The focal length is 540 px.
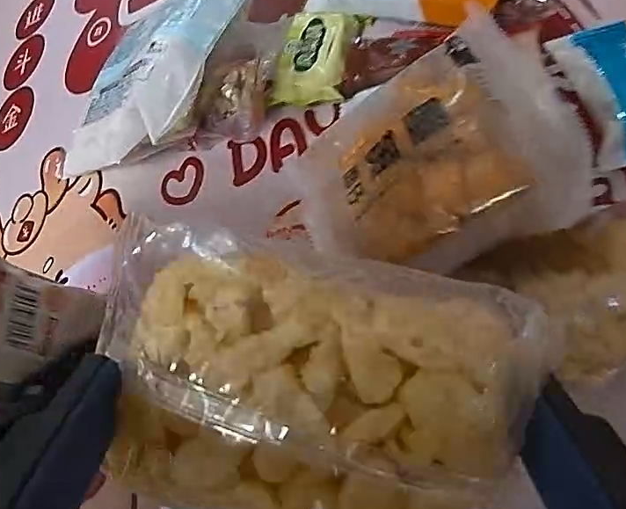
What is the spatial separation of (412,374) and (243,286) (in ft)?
0.123

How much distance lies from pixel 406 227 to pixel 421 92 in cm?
5.1

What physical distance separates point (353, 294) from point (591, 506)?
0.059 metres

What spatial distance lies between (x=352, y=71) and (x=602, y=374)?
19.3 cm

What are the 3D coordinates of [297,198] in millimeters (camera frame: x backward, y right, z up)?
(-271, -8, 28)

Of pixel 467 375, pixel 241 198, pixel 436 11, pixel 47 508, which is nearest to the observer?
pixel 47 508

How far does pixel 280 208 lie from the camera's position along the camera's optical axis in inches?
10.73

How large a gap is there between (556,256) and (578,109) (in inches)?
3.53

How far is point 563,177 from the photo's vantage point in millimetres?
164

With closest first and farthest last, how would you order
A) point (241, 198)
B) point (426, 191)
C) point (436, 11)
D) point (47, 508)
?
point (47, 508)
point (426, 191)
point (436, 11)
point (241, 198)

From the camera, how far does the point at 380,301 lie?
10.3 cm

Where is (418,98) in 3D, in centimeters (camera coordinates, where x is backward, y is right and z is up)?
(-19.3, 4.0, 5.8)

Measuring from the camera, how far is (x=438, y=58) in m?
0.195

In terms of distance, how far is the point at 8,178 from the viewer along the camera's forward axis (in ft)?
1.214

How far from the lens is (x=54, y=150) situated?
357mm

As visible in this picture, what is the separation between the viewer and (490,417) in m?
0.093

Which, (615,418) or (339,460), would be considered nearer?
(339,460)

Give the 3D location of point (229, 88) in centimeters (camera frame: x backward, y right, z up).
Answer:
(-26.3, -4.3, 8.4)

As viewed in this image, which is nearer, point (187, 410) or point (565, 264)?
point (187, 410)

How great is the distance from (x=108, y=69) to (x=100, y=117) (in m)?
0.047

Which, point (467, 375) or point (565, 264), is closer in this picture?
point (467, 375)

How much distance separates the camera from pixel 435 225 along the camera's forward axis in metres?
0.182

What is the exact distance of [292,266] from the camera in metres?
0.110
